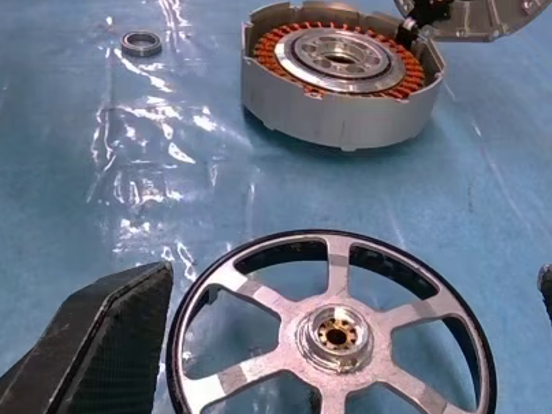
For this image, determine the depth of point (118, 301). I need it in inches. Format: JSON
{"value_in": 3}
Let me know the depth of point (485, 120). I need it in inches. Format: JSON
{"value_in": 10}
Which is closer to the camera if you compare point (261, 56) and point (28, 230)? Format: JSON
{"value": "point (28, 230)"}
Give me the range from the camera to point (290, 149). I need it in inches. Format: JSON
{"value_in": 9}
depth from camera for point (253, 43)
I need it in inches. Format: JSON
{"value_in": 10}
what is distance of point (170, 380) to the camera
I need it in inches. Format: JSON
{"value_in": 4}
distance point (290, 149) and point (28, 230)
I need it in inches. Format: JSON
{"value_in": 4}
